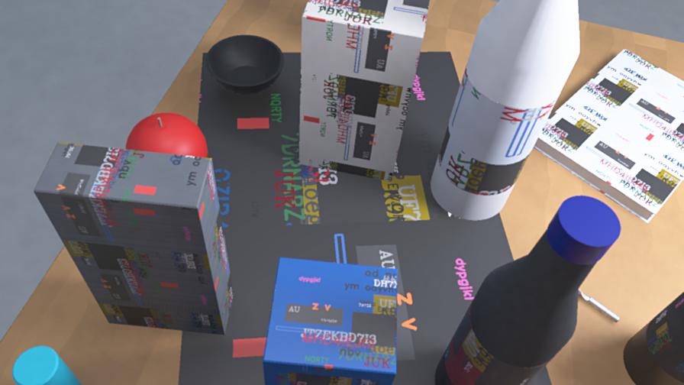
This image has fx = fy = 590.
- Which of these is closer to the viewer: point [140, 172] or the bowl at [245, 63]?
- Point [140, 172] is the nearer one.
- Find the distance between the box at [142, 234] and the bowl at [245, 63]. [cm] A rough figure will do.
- I'd say 35 cm.
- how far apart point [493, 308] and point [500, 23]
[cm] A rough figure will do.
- I'd say 20 cm.
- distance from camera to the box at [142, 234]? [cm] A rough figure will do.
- It's about 36 cm away.
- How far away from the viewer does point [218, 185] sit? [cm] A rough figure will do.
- The depth is 57 cm.
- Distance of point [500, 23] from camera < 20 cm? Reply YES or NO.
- NO.
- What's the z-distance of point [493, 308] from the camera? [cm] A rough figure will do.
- It's roughly 35 cm from the lens.
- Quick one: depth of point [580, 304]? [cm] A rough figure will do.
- Close to 52 cm.
